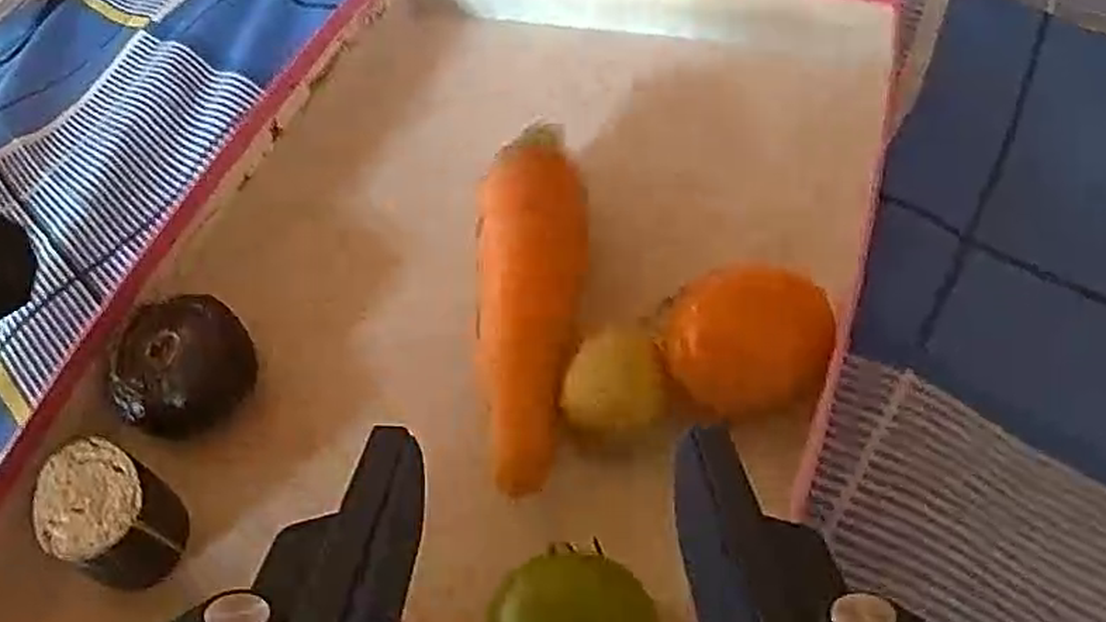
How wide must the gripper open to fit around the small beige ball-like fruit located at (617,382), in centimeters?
Approx. 2.2 cm.
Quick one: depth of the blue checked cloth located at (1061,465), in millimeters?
Approx. 172 mm.
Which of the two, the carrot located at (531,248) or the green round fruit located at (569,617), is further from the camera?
The carrot.
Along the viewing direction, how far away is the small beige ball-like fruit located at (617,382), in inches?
Approx. 7.4 in.
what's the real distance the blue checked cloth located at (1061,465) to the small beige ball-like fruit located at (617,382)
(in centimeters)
Approx. 10.9 cm.
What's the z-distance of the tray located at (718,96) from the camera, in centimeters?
Approx. 26.3 cm.
